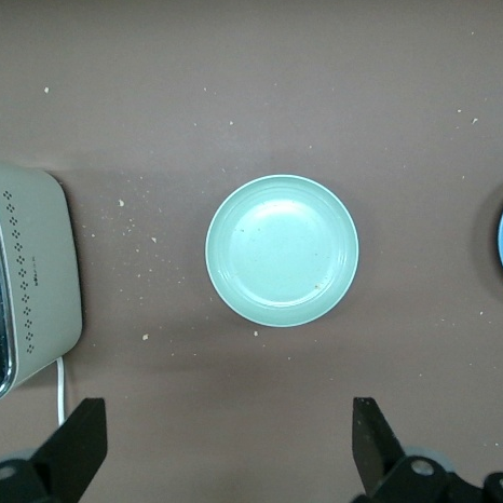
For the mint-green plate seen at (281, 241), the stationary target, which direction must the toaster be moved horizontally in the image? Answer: right
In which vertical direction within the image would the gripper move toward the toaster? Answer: up
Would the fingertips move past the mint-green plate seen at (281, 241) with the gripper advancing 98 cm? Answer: yes
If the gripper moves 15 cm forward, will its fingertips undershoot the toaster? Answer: yes
